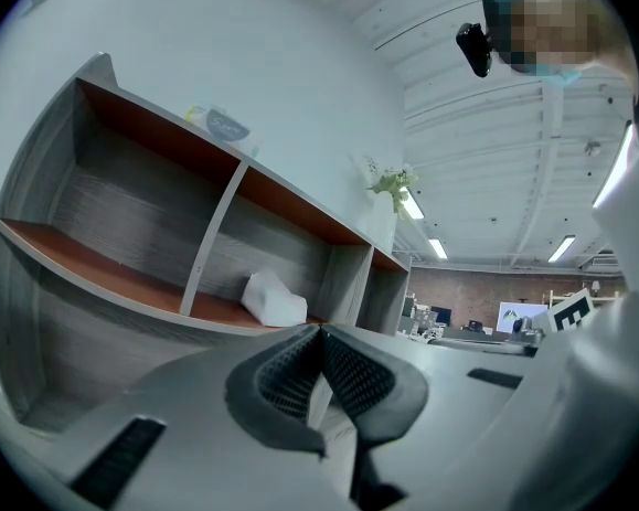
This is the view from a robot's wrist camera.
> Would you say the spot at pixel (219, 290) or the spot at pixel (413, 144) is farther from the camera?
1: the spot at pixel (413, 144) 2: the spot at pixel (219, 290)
1
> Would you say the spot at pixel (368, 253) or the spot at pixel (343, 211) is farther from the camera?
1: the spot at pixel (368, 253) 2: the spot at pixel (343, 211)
2
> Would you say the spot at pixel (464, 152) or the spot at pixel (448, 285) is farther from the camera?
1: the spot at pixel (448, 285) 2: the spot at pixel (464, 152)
1
